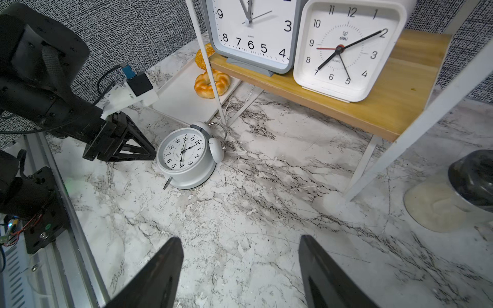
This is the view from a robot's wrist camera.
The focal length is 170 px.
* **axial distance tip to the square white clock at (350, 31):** 13.3 cm.
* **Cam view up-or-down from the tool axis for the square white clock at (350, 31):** Up.
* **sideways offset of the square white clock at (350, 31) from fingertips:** Right: 10.4 cm.
